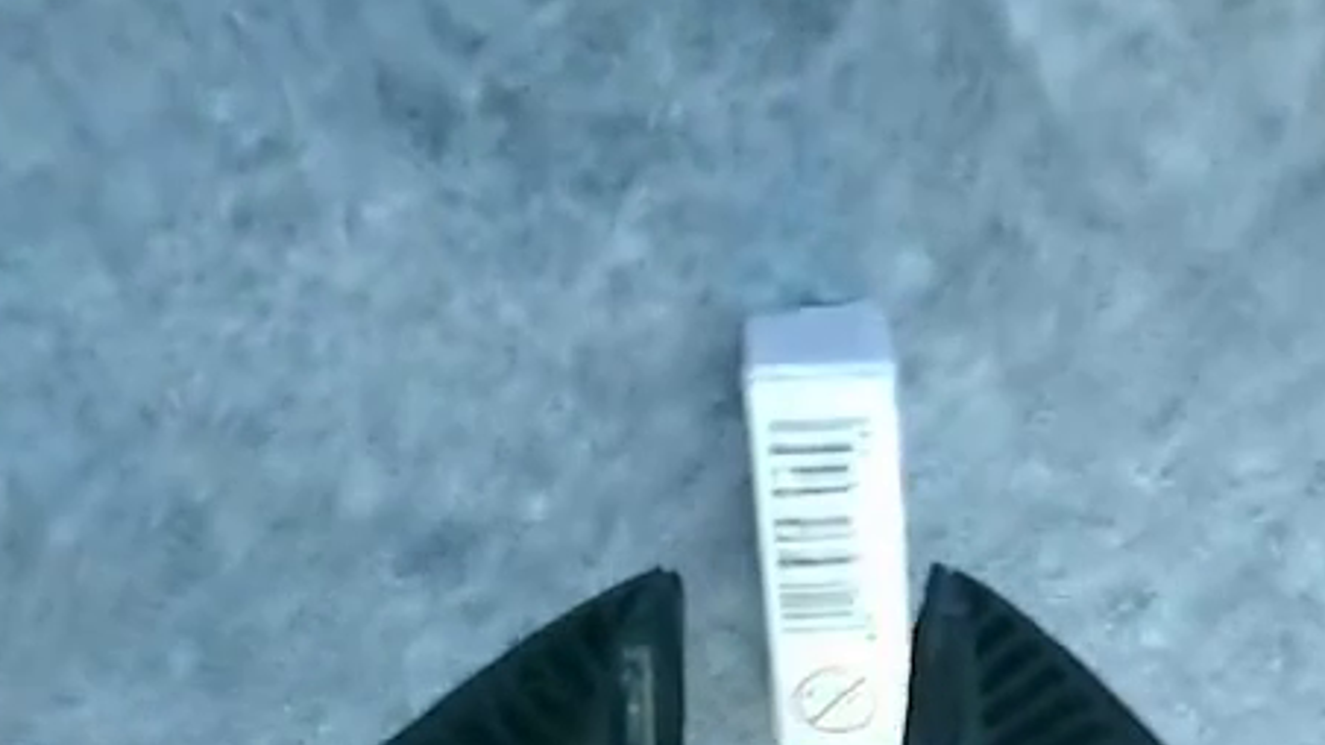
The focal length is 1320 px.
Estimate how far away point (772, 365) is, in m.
0.135
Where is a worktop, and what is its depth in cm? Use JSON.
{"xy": [256, 101], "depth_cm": 13.6}
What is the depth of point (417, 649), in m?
0.166
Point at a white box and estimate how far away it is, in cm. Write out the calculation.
Pixel: (819, 497)
Edge pixels: (759, 558), (908, 545)
Size in the image = sqrt((908 - 759)**2 + (558 - 545)**2) = 150 px
Actual size ~ 1.6 cm
Distance from the camera = focal length * actual size / size in the image = 1320 * 1.6 / 150 = 14.1 cm
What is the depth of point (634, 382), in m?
0.150
